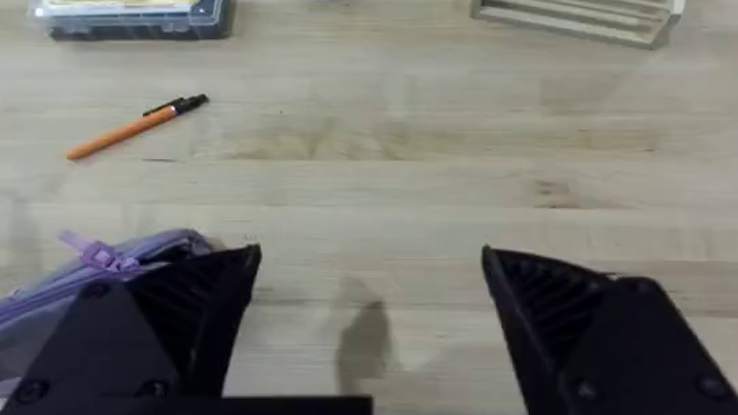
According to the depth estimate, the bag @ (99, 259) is 34 centimetres from the camera.
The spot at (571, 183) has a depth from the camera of 45 centimetres.
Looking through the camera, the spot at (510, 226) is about 44 centimetres away.
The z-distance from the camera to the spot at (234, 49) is 52 centimetres.
